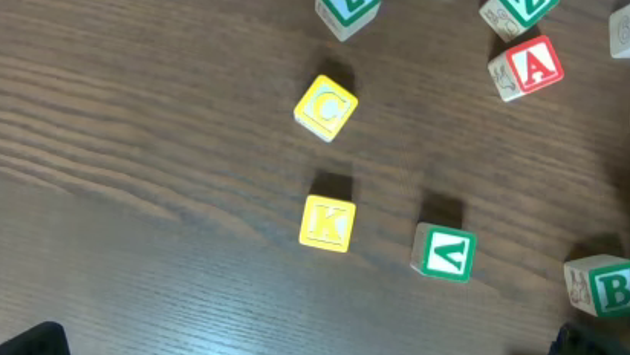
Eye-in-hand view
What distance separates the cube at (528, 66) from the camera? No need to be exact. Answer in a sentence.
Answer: The distance between the lens and the cube at (528, 66) is 31 cm.
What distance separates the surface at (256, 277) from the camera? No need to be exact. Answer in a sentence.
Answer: The distance between the lens and the surface at (256, 277) is 33 cm.
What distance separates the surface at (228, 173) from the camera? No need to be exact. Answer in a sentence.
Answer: The distance between the lens and the surface at (228, 173) is 33 cm.
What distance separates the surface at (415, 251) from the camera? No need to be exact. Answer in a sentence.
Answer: The distance between the lens and the surface at (415, 251) is 32 cm.
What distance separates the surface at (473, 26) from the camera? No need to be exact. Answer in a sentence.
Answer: The distance between the lens and the surface at (473, 26) is 34 cm.
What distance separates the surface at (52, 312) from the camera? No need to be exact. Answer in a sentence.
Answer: The distance between the lens and the surface at (52, 312) is 33 cm.
